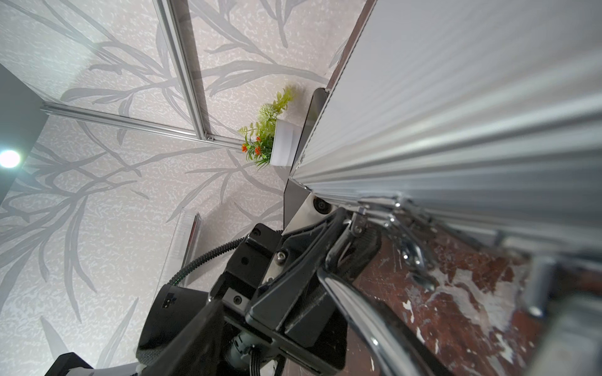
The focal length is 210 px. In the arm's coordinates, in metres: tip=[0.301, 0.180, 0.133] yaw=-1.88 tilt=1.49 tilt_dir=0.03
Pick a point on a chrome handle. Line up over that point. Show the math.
Chrome handle: at (351, 293)
Where the gripper would land: (519, 330)
Error right in the picture ≈ 0.016 m, after correcting for the viewing angle (in raw pixels, the point is left of the landing spot)
Error up in the picture ≈ 0.004 m
Picture right, in the arm's axes = (cos(yaw), sin(yaw)) = (cos(-1.88), sin(-1.88)) = (-0.304, -0.953)
Picture up, in the arm's axes = (-sin(yaw), cos(yaw)) = (0.953, -0.304)
Move = error right × picture right + error up × picture up = 0.016 × (-0.304, -0.953) + 0.004 × (0.953, -0.304) = (-0.001, -0.016) m
Target = tip + move = (0.301, 0.180) + (-0.001, -0.016) = (0.300, 0.164) m
Distance to move = √((-0.001)² + (-0.016)²) = 0.016 m
Lined up before the move (within 0.02 m)? 0.016 < 0.02, so yes
